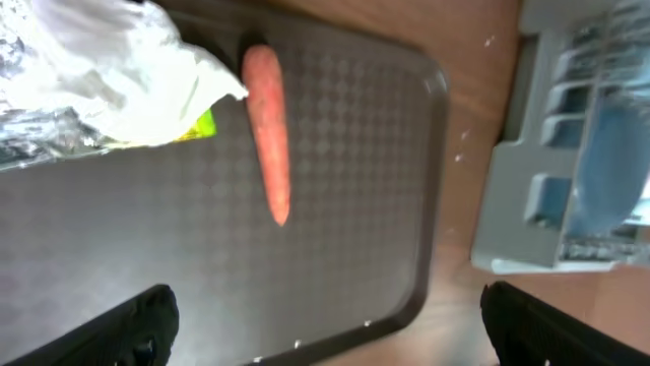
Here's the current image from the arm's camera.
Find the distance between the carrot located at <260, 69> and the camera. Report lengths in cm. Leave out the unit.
22
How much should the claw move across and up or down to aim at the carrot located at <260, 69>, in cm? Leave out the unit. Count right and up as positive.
(-4, +4)
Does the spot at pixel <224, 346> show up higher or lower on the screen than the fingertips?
lower
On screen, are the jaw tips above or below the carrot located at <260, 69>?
below
